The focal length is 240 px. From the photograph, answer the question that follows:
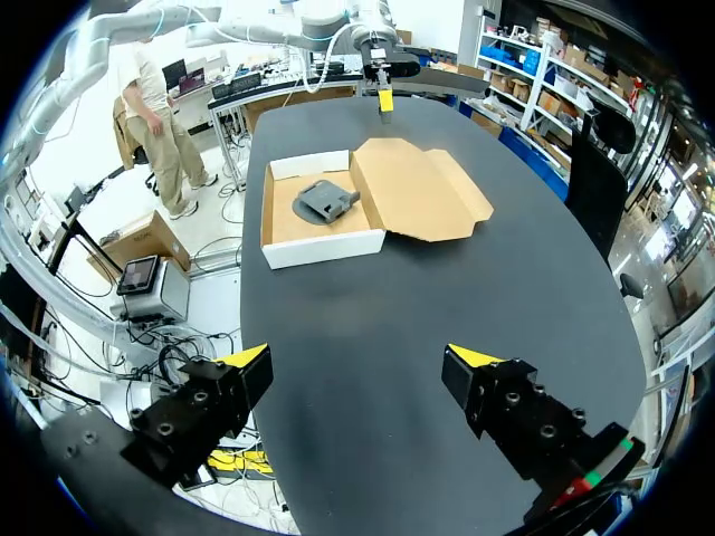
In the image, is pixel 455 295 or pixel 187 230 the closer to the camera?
pixel 455 295

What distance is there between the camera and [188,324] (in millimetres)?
873

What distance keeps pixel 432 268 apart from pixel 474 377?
0.217 m

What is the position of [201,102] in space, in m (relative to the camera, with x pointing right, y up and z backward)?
(-2.227, 2.339, -2.100)

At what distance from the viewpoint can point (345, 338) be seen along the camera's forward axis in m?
0.234

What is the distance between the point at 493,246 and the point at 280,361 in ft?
1.057

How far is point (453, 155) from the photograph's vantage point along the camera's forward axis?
0.458m

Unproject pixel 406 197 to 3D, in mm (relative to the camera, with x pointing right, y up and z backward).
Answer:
(62, 97, -305)

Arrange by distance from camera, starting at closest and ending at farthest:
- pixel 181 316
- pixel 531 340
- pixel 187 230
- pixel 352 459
pixel 352 459, pixel 531 340, pixel 181 316, pixel 187 230

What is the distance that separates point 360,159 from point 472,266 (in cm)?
23.6

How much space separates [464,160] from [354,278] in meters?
0.392

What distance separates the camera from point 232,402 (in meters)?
0.066

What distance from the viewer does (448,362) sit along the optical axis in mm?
105

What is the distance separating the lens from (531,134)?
1.836 meters

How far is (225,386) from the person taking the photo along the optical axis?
6.3 centimetres

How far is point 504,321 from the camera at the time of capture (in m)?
0.246

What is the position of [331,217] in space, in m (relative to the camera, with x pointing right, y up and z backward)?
(-0.039, 0.069, -0.311)

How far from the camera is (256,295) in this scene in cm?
25.7

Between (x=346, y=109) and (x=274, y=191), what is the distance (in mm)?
438

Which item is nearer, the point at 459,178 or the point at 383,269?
the point at 383,269

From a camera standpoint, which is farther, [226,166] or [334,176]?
[226,166]

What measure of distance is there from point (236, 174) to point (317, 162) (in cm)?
143.4

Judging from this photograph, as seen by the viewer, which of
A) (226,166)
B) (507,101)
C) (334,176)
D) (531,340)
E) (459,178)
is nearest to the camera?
(531,340)
